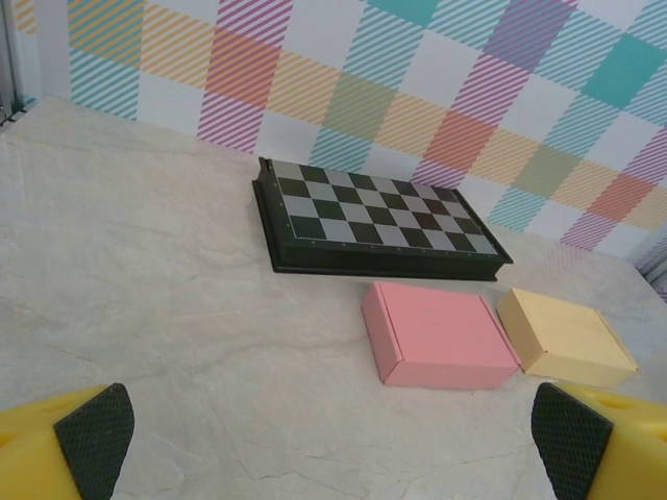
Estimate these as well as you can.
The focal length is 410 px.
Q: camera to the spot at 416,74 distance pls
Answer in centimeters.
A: 57.9
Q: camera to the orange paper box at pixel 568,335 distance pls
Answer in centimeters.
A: 51.0
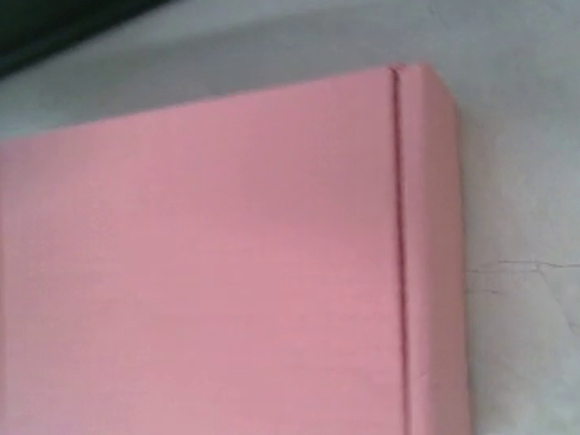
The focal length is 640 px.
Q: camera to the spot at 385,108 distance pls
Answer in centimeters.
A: 14.7
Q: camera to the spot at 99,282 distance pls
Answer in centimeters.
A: 18.8
